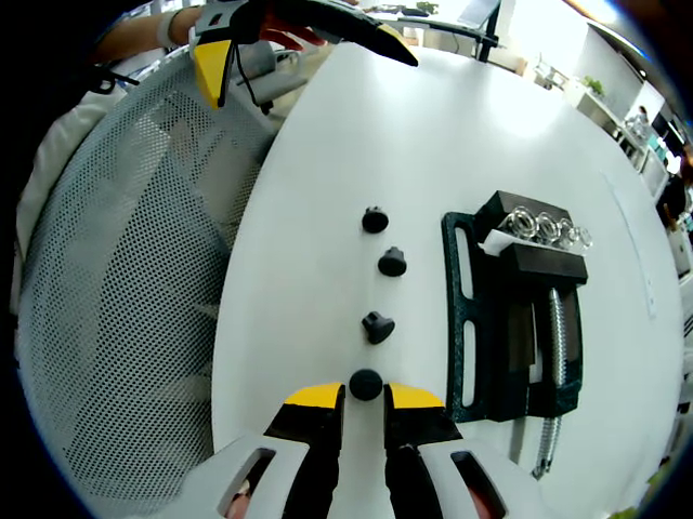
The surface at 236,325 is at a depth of 14 cm.
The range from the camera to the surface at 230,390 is 13 cm.
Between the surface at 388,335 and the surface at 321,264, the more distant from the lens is the surface at 321,264.
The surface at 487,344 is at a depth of 13 cm.
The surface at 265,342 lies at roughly 14 cm from the camera.
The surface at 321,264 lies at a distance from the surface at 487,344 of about 12 cm.
